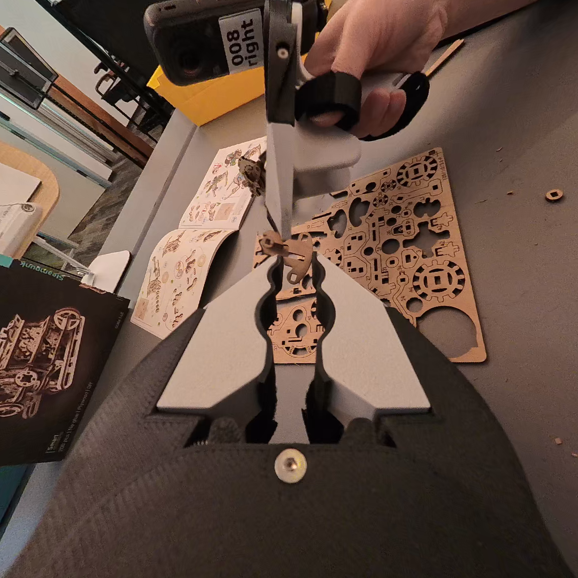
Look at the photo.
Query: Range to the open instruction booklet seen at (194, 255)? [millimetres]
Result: ~319 millimetres
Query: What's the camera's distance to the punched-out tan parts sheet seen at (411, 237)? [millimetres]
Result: ~188 millimetres
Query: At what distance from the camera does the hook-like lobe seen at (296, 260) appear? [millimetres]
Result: ~152 millimetres
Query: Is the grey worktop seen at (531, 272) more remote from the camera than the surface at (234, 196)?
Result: no
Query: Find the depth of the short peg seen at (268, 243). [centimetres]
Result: ~15.9 centimetres
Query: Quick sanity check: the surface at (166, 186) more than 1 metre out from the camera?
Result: no
